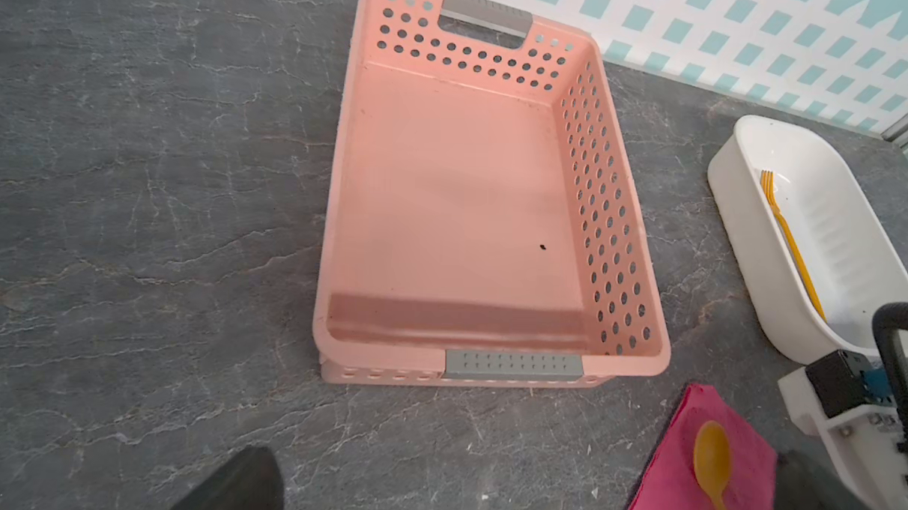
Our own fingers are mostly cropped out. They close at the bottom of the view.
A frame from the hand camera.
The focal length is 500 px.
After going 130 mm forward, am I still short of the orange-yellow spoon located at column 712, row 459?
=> Yes.
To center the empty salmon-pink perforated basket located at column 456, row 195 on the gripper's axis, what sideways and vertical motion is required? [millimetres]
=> In gripper coordinates, pointing the fingers straight at the empty salmon-pink perforated basket located at column 456, row 195 calls for a shift of 49 mm left and 99 mm down.
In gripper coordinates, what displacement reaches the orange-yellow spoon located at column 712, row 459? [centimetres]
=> In the end effector's own frame, reaching the orange-yellow spoon located at column 712, row 459 takes a move of 14.4 cm right, 24.2 cm down and 18.5 cm forward.
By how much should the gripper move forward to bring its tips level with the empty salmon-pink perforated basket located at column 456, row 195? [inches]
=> The forward distance from the fingertips along the tool axis to the empty salmon-pink perforated basket located at column 456, row 195 is 12.1 in.
